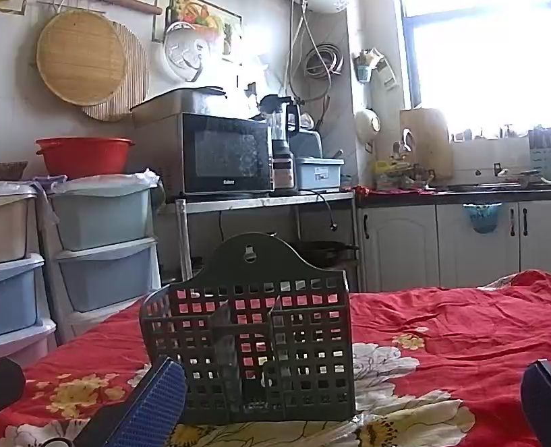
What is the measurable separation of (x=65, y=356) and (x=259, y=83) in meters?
1.886

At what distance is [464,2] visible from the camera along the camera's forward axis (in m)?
2.337

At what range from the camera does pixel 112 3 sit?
139.1 centimetres

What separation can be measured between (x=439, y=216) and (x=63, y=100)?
1.721m

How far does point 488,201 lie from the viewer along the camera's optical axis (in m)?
1.758

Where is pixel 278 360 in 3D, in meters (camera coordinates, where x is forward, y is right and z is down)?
(0.321, 0.000, 0.109)

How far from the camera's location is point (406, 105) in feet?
8.321

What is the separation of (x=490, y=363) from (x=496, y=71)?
8.164 feet

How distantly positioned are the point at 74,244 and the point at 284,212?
145.9 cm

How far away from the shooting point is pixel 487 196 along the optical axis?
1.762m

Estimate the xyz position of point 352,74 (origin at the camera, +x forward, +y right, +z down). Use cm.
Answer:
(243.0, 44.8, -93.1)

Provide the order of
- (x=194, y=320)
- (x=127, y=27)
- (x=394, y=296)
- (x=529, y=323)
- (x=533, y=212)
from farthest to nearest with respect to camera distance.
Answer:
(x=533, y=212)
(x=127, y=27)
(x=394, y=296)
(x=529, y=323)
(x=194, y=320)

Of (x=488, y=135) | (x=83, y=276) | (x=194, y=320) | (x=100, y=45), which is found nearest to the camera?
(x=194, y=320)

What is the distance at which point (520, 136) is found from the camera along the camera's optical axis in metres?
2.113

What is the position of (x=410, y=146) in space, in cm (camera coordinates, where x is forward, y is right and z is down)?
(233.2, 78.4, -46.4)

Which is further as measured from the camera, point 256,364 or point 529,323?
point 529,323

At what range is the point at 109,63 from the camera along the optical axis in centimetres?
137.1

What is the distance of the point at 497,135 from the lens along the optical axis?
221.2 centimetres

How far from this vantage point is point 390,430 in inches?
11.23

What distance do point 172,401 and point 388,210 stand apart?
206.8cm

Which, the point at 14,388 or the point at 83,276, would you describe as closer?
the point at 14,388

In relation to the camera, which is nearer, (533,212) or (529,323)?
(529,323)

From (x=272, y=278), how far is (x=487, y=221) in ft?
5.412
